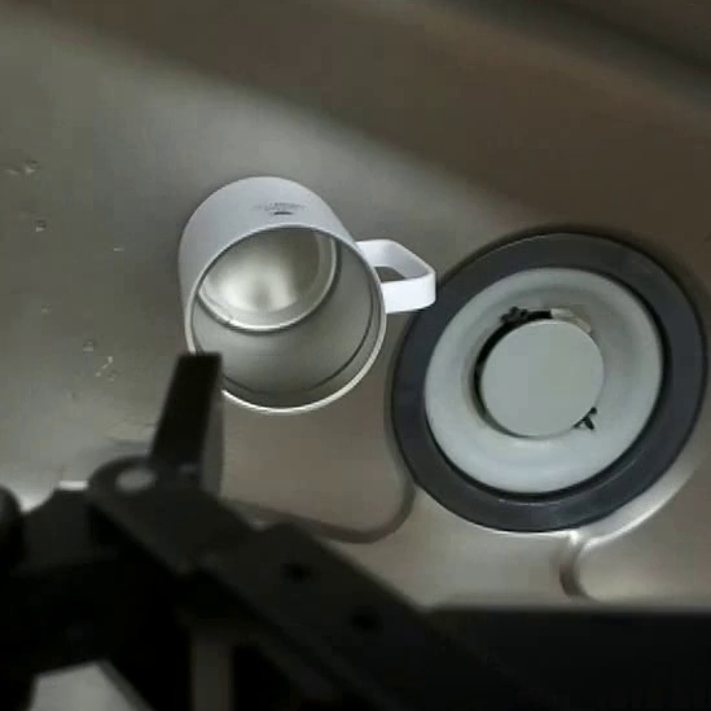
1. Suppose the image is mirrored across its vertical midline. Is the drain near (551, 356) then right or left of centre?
left
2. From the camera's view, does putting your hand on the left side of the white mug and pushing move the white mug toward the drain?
yes
